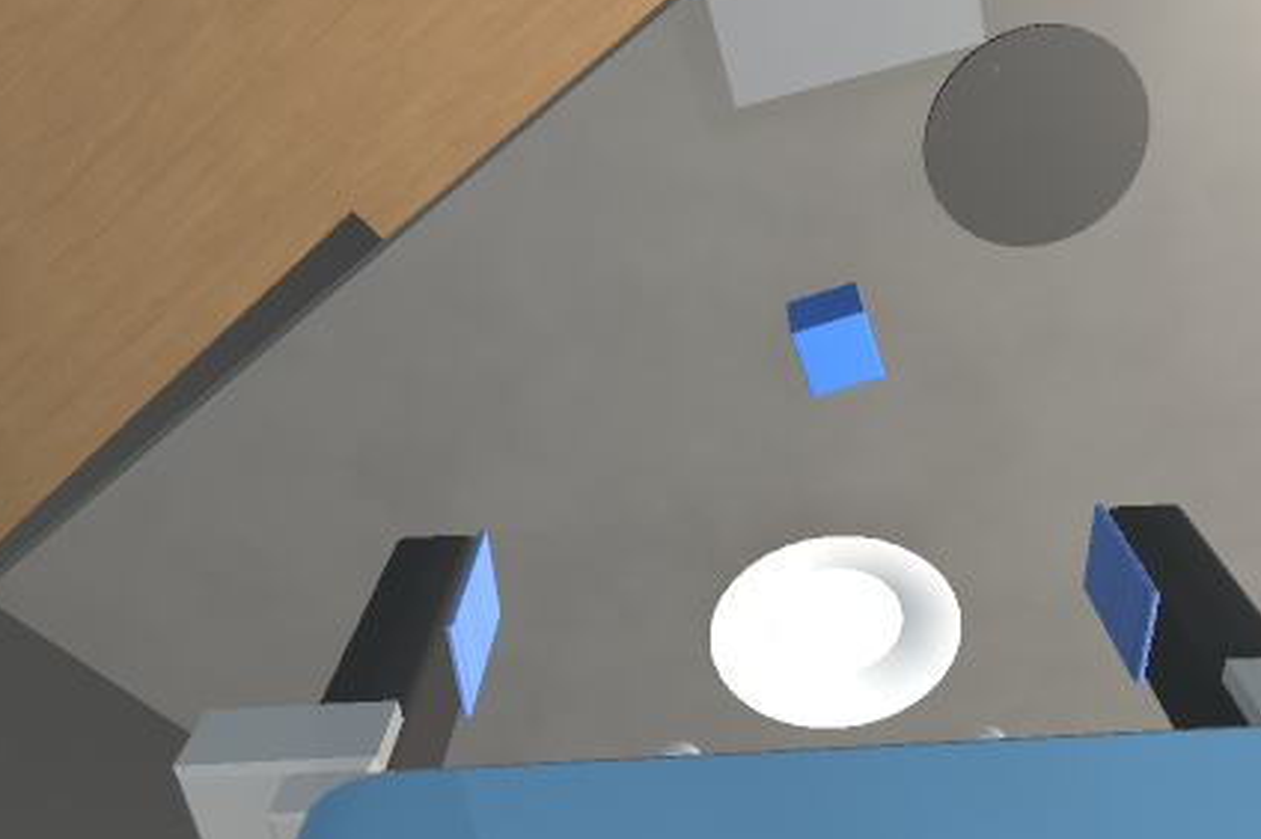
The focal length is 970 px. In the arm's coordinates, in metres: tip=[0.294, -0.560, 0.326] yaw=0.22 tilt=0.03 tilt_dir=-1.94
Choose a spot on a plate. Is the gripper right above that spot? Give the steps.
Plate: at (834, 632)
Where the gripper would land: (751, 122)
Offset right in the image ≈ 0.040 m
Offset up in the image ≈ -0.299 m
Image right, in the arm's axes = (cos(yaw), sin(yaw)) = (cos(0.22), sin(0.22)) = (0.976, 0.218)
Image up, in the arm's axes = (-sin(yaw), cos(yaw)) = (-0.218, 0.976)
Move = offset right × image right + offset up × image up = 0.040 × (0.976, 0.218) + (-0.299) × (-0.218, 0.976) = (0.104, -0.283) m
Target = tip + move = (0.294, -0.560) + (0.104, -0.283) = (0.398, -0.843) m
Length of the move = √(0.104² + (-0.283)²) = 0.302 m
Lined up (within 0.02 m)? 0.302 ≥ 0.02, so no
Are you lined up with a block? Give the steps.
Block: at (846, 7)
Where the gripper would land: (751, 122)
Offset right in the image ≈ 0.037 m
Offset up in the image ≈ 0.054 m
Image right, in the arm's axes = (cos(yaw), sin(yaw)) = (cos(0.22), sin(0.22)) = (0.976, 0.218)
Image up, in the arm's axes = (-sin(yaw), cos(yaw)) = (-0.218, 0.976)
Move = offset right × image right + offset up × image up = 0.037 × (0.976, 0.218) + 0.054 × (-0.218, 0.976) = (0.024, 0.061) m
Target = tip + move = (0.294, -0.560) + (0.024, 0.061) = (0.318, -0.499) m
Length of the move = √(0.024² + 0.061²) = 0.066 m
Lined up (within 0.02 m)? 0.066 ≥ 0.02, so no
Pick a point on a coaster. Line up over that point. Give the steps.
Coaster: at (1036, 135)
Where the gripper would land: (751, 122)
Offset right in the image ≈ 0.128 m
Offset up in the image ≈ -0.008 m
Image right, in the arm's axes = (cos(yaw), sin(yaw)) = (cos(0.22), sin(0.22)) = (0.976, 0.218)
Image up, in the arm's axes = (-sin(yaw), cos(yaw)) = (-0.218, 0.976)
Move = offset right × image right + offset up × image up = 0.128 × (0.976, 0.218) + (-0.008) × (-0.218, 0.976) = (0.127, 0.020) m
Target = tip + move = (0.294, -0.560) + (0.127, 0.020) = (0.421, -0.540) m
Length of the move = √(0.127² + 0.020²) = 0.129 m
Lined up to begin with (within 0.02 m)? 0.129 ≥ 0.02, so no
